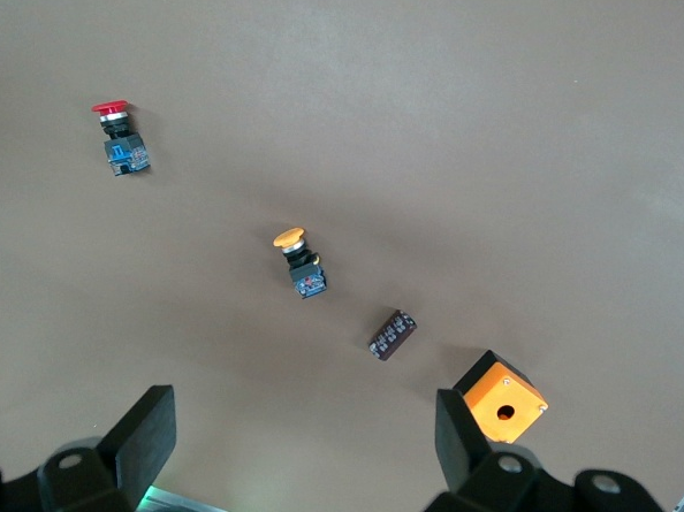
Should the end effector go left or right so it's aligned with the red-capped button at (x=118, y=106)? left
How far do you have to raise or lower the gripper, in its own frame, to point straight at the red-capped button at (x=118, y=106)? up by 16.5 cm
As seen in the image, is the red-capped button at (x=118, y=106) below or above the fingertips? above
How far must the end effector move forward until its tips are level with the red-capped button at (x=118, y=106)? 34.4 cm
